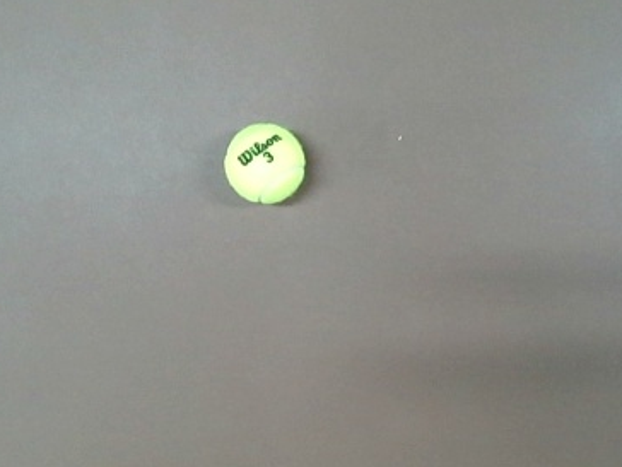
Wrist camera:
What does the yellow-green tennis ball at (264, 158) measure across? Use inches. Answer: 2.7 inches
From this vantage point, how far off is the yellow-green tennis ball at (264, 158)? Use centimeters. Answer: The yellow-green tennis ball at (264, 158) sits about 54.9 centimeters away.
